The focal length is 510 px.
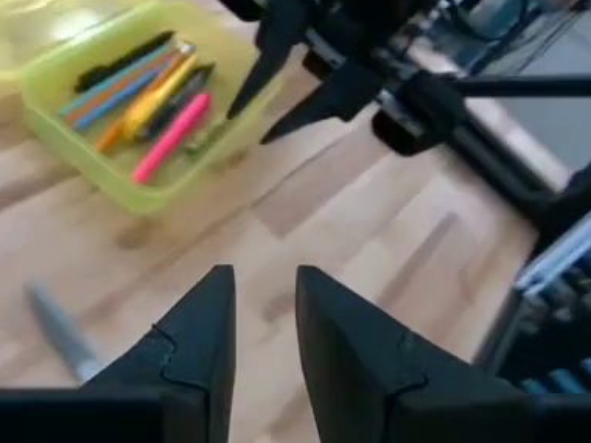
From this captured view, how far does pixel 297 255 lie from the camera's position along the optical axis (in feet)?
1.38

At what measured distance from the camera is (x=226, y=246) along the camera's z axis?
38.9 cm

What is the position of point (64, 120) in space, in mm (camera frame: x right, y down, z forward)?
(-177, -77, 364)

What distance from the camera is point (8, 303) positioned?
0.28 m

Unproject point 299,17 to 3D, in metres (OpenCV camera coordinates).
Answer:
(0.002, -0.129, 0.317)

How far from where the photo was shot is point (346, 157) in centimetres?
52.3

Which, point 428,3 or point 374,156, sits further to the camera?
point 374,156

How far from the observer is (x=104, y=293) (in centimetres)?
31.9

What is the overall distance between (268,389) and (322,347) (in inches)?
10.58

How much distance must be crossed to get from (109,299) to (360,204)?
261mm

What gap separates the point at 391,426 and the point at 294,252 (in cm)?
35.3

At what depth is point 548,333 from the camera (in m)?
0.65

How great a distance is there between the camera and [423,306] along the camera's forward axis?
46.4 centimetres

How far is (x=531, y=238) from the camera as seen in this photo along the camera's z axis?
0.61m

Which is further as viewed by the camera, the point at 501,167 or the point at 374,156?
the point at 501,167

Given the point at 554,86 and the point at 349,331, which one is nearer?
the point at 349,331

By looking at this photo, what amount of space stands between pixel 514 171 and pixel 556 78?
149 millimetres
